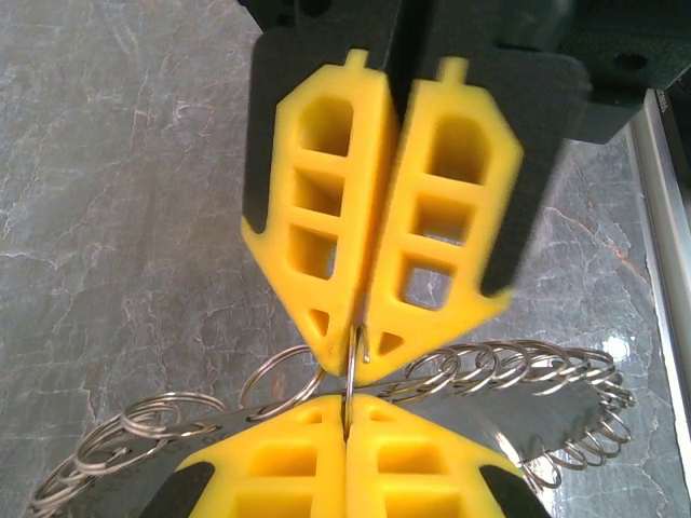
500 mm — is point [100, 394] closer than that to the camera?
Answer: Yes.
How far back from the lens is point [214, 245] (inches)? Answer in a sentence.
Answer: Point [214, 245] sits 10.1 in from the camera.
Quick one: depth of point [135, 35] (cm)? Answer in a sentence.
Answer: The estimated depth of point [135, 35] from the camera is 38.2 cm.
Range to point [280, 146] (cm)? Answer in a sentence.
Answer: In camera coordinates, point [280, 146] has a depth of 8.2 cm.
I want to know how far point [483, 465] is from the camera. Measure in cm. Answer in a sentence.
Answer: In camera coordinates, point [483, 465] has a depth of 6.3 cm.
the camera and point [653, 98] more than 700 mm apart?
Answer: No.
